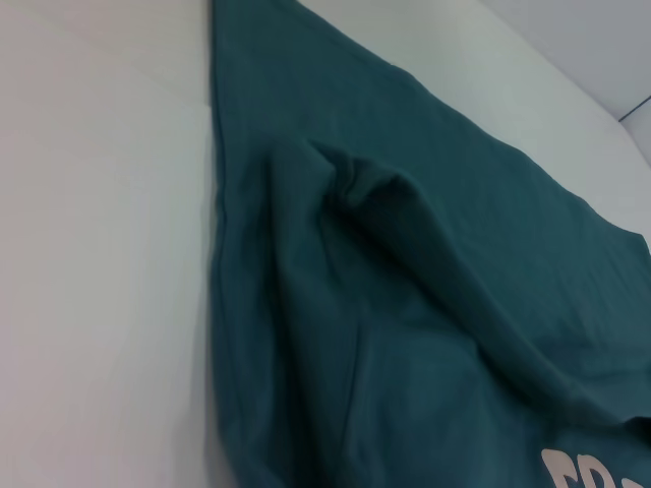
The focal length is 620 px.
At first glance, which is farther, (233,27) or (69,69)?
(233,27)

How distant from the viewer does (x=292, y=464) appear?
0.207 metres

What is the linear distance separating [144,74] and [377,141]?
6.45 inches

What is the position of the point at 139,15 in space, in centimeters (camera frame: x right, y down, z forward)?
(-8.8, -11.4, 30.8)

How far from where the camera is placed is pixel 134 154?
9.79 inches

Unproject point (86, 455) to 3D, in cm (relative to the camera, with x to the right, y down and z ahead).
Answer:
(-6.3, 5.6, 16.9)

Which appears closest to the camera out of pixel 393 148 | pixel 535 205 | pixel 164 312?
pixel 164 312

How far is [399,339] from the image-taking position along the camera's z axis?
279 millimetres

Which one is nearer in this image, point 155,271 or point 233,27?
point 155,271

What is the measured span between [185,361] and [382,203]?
0.419 feet

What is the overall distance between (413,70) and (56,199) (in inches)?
14.95

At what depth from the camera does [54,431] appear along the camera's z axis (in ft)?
0.548

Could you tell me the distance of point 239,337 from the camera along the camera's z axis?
0.743ft

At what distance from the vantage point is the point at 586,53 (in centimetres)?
94.0

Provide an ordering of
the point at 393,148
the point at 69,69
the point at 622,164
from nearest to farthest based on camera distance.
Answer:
the point at 69,69, the point at 393,148, the point at 622,164

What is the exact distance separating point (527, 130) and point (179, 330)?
0.529 metres

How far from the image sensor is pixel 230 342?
0.223 meters

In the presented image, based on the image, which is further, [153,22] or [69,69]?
[153,22]

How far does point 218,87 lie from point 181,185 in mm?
80

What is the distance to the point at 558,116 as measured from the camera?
2.561 feet

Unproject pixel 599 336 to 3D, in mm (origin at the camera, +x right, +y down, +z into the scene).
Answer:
(199, 63, 444)

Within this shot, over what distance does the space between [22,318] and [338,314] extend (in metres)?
0.123

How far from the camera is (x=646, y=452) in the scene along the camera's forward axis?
385 millimetres
